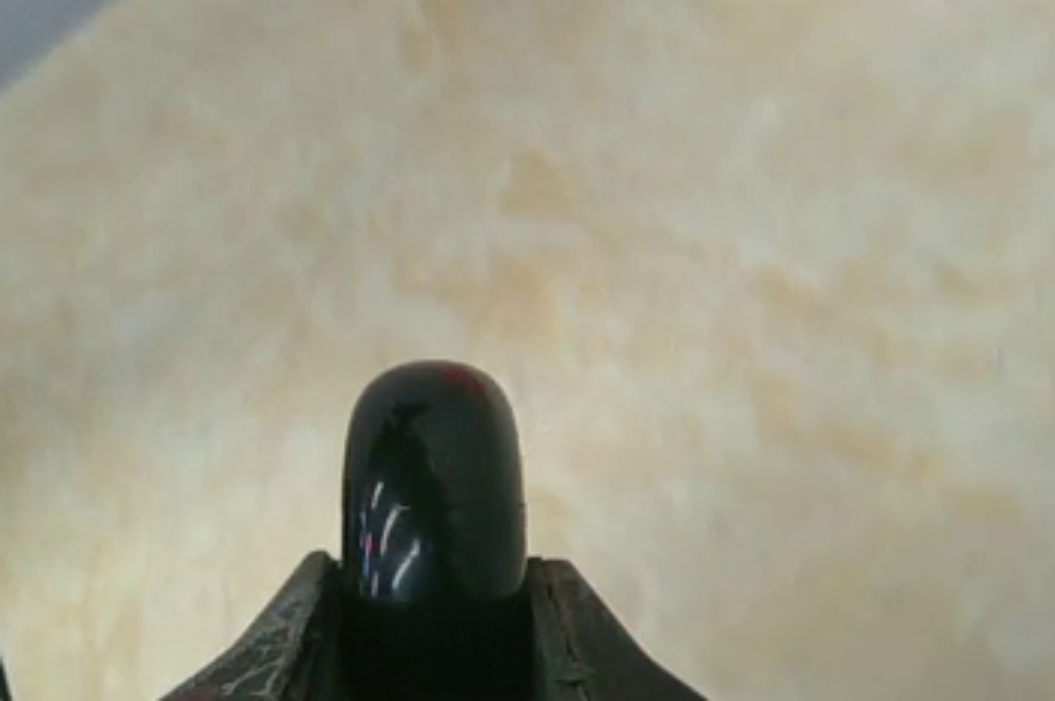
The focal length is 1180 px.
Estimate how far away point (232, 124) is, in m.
0.51
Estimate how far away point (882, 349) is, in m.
0.31
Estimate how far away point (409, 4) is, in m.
0.50
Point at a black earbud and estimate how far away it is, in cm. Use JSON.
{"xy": [433, 459], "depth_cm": 12.8}
